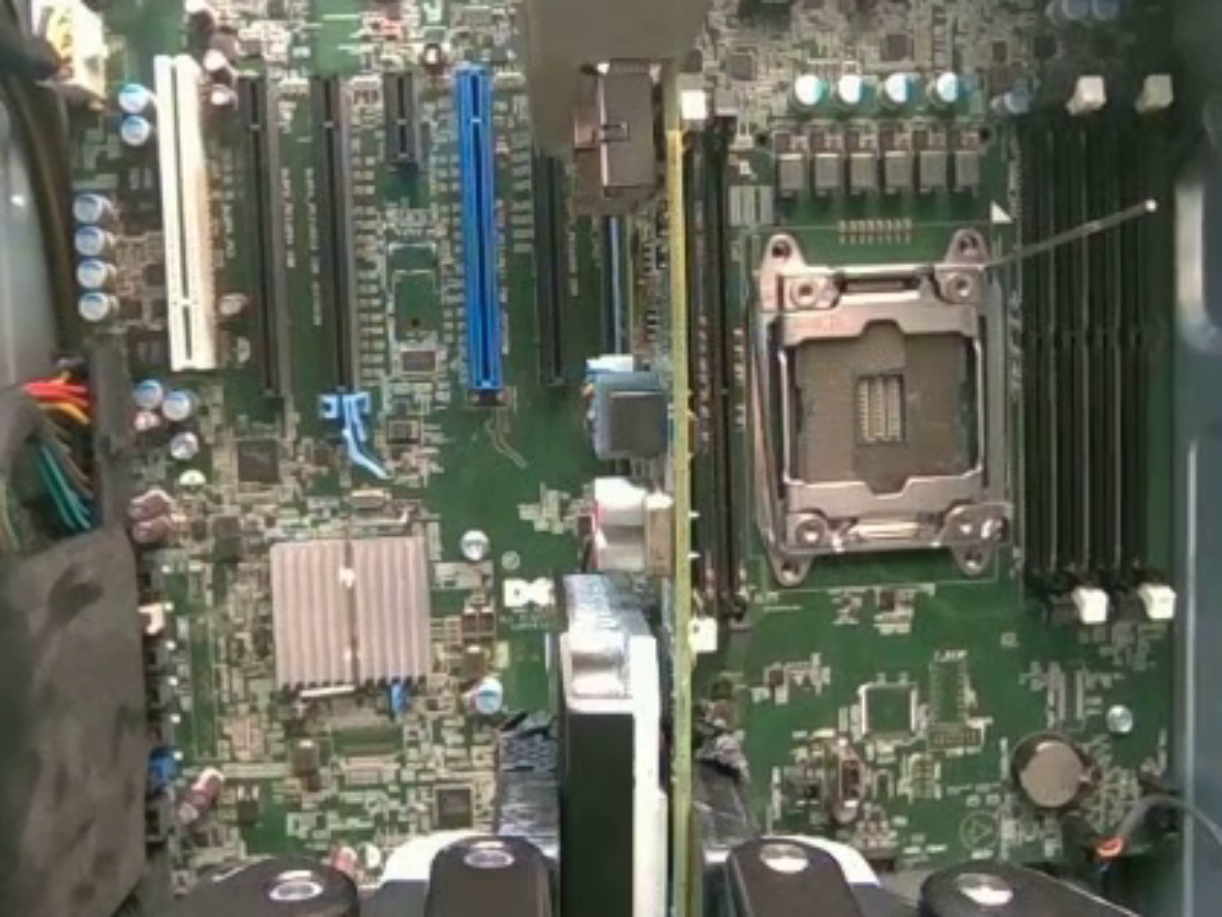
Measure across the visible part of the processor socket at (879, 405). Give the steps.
Physical span ≈ 8.4 cm
Edges: (875, 265), (884, 549)
Span in the image = √((884 − 875)² + (549 − 265)²) = 284 px
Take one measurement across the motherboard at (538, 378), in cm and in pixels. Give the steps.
Physical span ≈ 30.3 cm
Edges: (137, 408), (1165, 333)
Span in the image = √((1165 − 137)² + (408 − 333)²) = 1031 px
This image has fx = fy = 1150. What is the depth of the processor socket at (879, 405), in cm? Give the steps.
Depth = focal length × physical span / span in the image = 1150 × 8.4 / 284 = 34.0 cm
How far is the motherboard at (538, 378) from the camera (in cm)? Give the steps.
Depth = focal length × physical span / span in the image = 1150 × 30.3 / 1031 = 33.8 cm
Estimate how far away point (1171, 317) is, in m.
0.34
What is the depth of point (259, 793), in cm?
33.7
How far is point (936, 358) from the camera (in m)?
0.34
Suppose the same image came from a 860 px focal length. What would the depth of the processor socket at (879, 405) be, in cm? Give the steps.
Depth = focal length × physical span / span in the image = 860 × 8.4 / 284 = 25.4 cm
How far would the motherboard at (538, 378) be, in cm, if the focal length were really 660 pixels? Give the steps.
Depth = focal length × physical span / span in the image = 660 × 30.3 / 1031 = 19.4 cm
